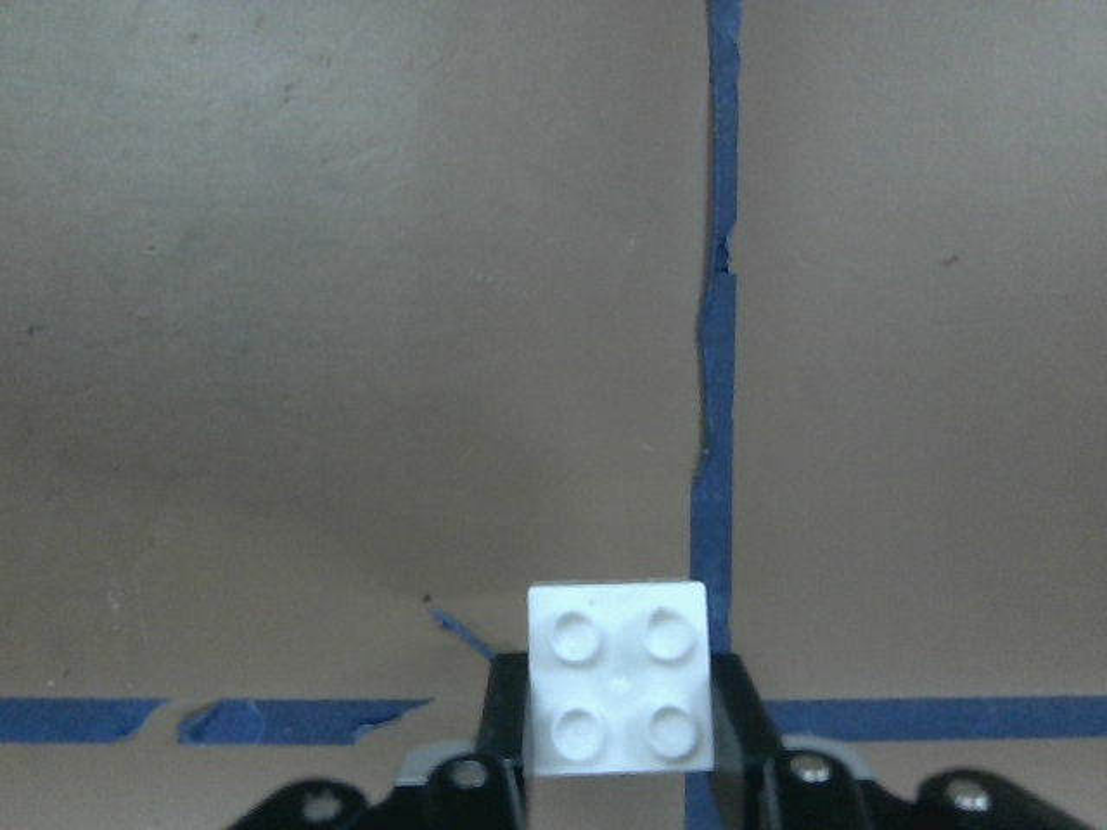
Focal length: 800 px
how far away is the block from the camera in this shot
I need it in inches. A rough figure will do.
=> 6
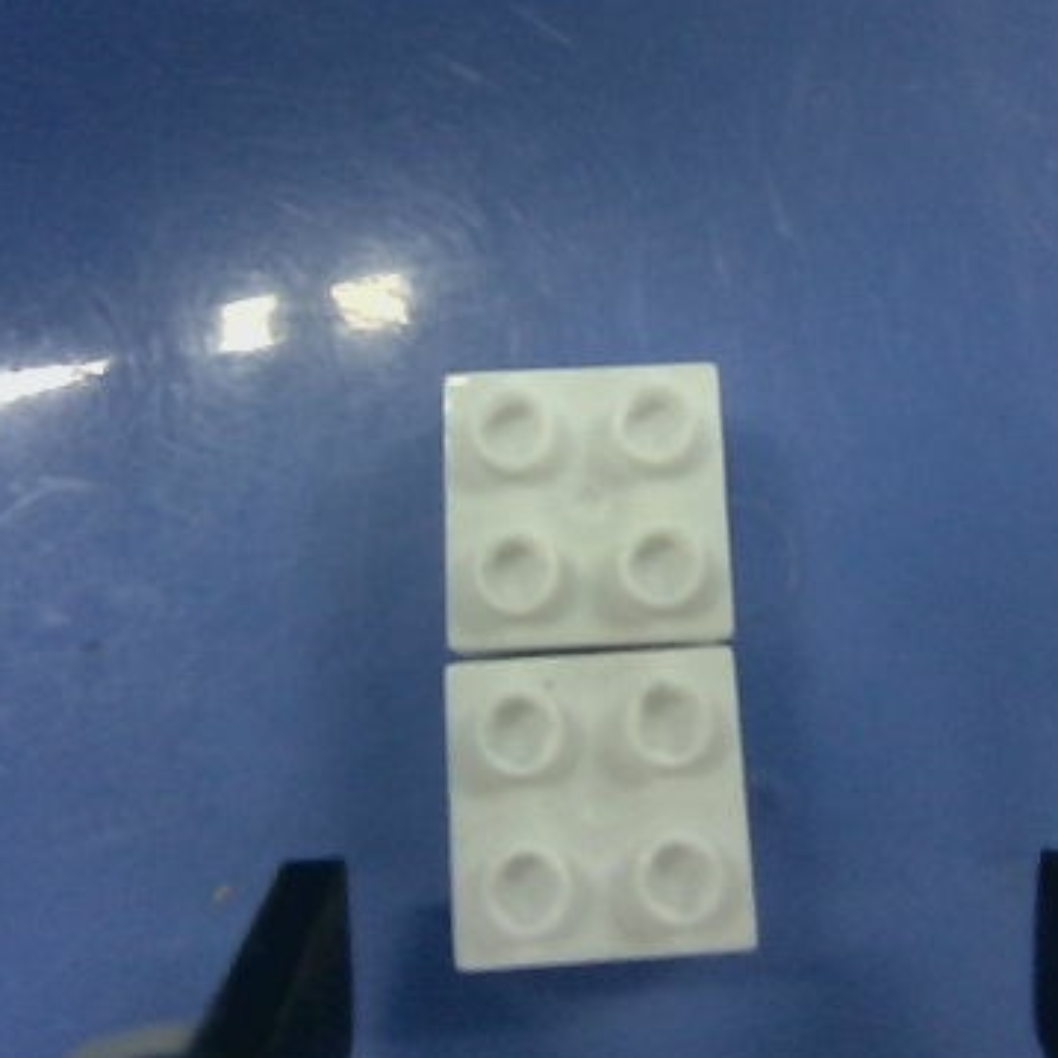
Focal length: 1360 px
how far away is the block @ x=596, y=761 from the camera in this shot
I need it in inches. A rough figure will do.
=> 6
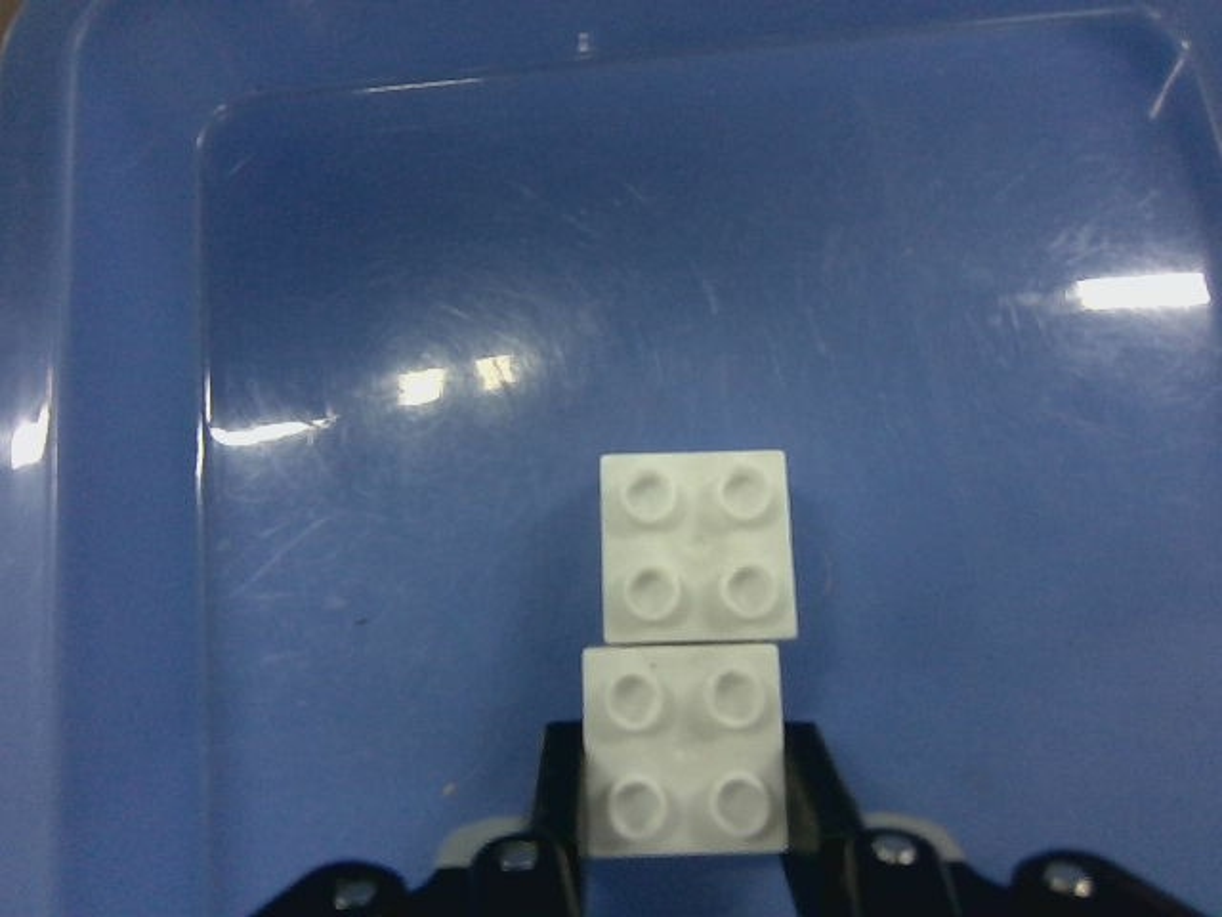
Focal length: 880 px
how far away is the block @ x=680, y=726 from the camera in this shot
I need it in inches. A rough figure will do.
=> 6
